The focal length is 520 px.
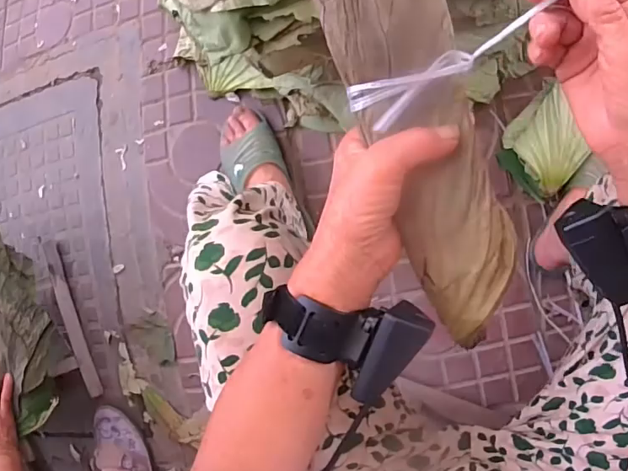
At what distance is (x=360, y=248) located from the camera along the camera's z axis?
0.299 meters

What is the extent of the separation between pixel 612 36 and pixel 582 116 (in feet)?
0.190

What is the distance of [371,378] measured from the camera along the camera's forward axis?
0.324 m

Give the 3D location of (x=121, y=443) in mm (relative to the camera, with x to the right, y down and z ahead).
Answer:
(-343, 347, 793)

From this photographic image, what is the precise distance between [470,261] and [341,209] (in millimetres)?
90

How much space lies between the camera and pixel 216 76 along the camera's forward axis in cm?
78.0

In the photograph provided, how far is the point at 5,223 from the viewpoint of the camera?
0.886 metres

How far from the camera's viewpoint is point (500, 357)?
71.9 centimetres

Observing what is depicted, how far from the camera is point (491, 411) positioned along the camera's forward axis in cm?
69.1

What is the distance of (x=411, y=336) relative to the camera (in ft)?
1.026

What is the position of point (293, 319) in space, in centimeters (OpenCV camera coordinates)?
(-1.3, 5.0, 31.0)

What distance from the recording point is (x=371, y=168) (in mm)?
295

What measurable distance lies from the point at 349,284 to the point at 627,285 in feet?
0.573

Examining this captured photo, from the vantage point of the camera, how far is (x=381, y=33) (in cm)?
28.9

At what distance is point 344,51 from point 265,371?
19.9cm

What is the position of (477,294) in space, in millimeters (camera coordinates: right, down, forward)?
(105, 39, 324)

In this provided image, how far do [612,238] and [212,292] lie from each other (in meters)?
0.259
